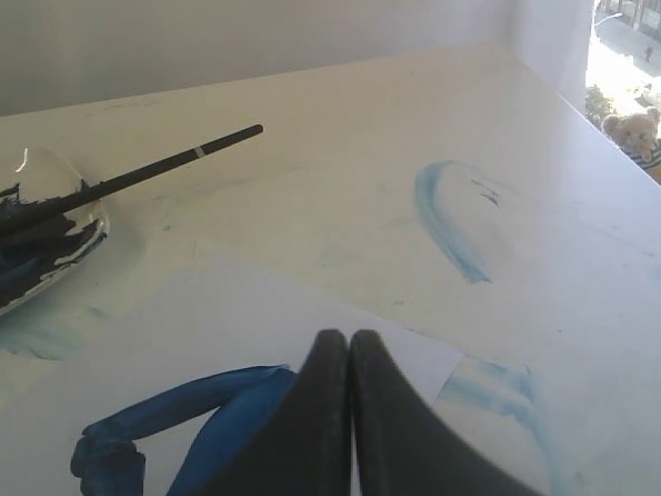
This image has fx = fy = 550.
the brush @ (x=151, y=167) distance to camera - 47 cm
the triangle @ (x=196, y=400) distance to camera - 32 cm
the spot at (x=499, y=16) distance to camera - 74 cm
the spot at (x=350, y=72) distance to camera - 68 cm
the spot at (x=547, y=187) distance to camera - 43 cm
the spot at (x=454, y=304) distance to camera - 35 cm
